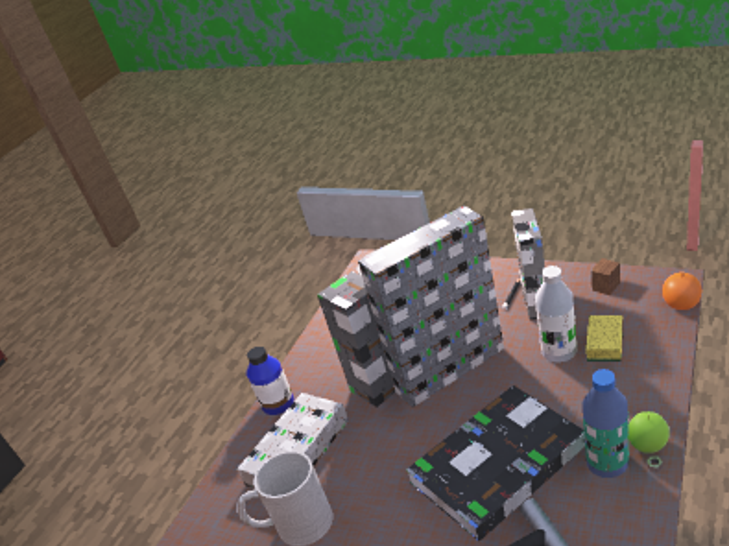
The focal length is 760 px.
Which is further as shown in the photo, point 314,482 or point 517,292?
point 517,292

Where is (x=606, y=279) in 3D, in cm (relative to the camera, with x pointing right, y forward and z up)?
(43.9, 133.6, -1.1)

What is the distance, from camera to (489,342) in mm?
1279

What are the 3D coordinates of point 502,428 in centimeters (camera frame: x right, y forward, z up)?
(20.8, 112.1, -23.4)

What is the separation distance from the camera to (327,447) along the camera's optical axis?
1218mm

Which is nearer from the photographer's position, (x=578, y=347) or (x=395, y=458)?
(x=395, y=458)

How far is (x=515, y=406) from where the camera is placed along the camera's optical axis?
115.0cm

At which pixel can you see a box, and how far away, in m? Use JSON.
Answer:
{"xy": [357, 338], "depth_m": 1.184}

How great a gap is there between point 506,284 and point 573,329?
0.824ft

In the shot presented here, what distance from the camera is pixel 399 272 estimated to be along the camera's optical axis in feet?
3.654

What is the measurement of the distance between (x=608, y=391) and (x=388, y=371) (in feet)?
1.328

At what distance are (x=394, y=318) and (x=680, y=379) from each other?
467 mm

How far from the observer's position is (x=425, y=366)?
1221 mm

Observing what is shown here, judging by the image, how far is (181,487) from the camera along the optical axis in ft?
7.634

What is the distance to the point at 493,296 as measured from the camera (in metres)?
1.238

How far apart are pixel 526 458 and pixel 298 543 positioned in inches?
13.39

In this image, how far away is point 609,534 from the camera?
96.4 cm
